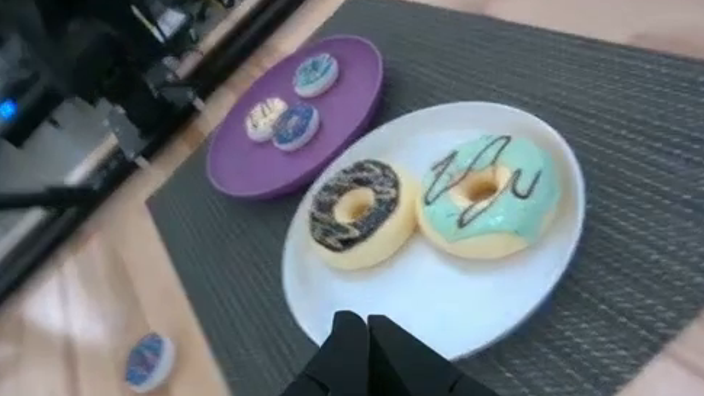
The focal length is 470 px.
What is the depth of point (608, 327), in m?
0.23
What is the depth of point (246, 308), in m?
0.37
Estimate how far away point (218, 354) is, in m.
0.36
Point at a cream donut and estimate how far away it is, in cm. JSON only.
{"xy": [488, 199], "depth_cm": 26.8}
